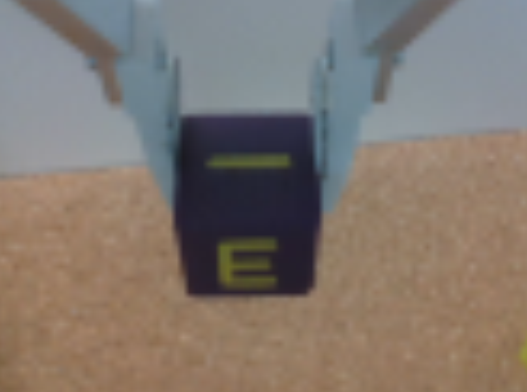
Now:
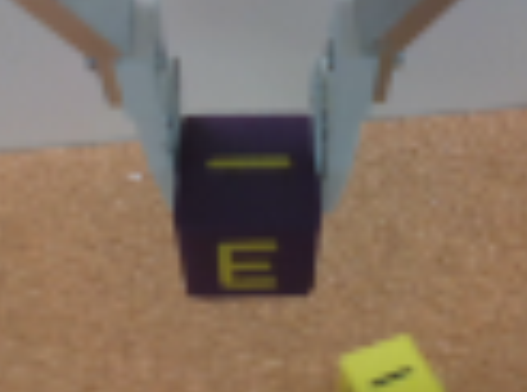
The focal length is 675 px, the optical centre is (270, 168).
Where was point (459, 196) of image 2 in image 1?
out of view
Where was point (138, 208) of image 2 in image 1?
hidden
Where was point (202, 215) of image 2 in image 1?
moved
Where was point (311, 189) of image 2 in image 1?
moved
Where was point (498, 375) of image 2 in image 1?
out of view
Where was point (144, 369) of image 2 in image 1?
[364, 344]
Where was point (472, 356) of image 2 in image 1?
out of view
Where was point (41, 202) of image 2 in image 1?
hidden
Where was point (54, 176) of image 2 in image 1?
hidden
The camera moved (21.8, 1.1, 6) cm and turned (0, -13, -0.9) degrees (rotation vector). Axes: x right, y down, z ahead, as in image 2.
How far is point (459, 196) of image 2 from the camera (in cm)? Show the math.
Match in image 1: out of view, so can't triangulate
Estimated depth ≈ 43.2 cm
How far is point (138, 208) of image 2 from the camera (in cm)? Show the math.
Match in image 1: hidden, so can't triangulate
Estimated depth ≈ 43.5 cm
